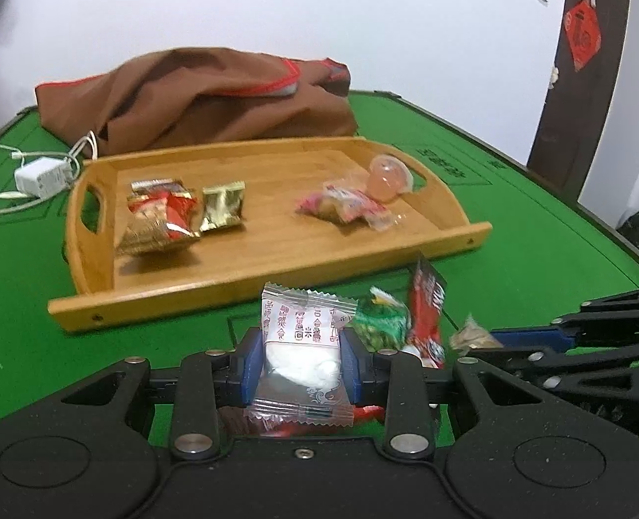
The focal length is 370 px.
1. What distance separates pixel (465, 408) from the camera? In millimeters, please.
80
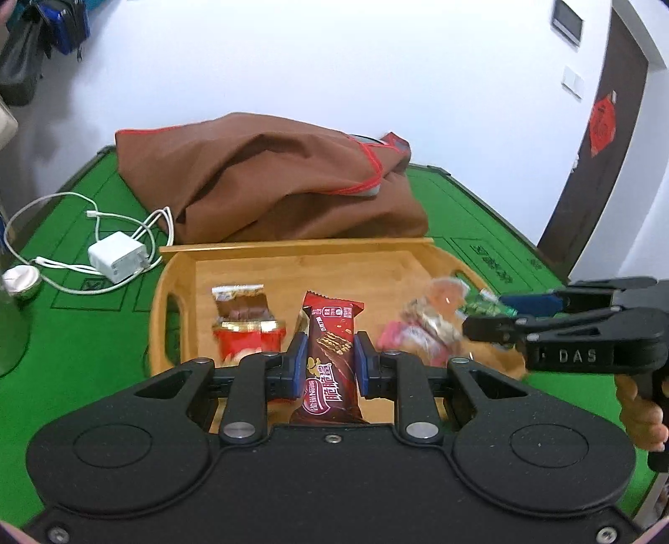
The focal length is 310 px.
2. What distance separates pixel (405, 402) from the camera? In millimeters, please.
73
